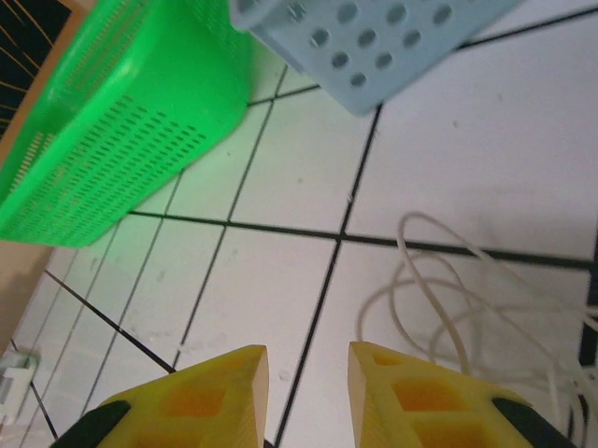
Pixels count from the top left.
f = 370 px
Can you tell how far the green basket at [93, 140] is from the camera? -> about 0.26m
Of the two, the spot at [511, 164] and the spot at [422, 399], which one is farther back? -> the spot at [511, 164]
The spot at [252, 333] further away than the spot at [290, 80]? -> no
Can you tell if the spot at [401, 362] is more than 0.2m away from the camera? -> no
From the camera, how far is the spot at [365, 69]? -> about 0.17m
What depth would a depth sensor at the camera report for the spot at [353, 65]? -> about 0.17m
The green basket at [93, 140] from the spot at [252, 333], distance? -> about 0.18m
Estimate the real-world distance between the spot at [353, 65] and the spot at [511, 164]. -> about 0.08m
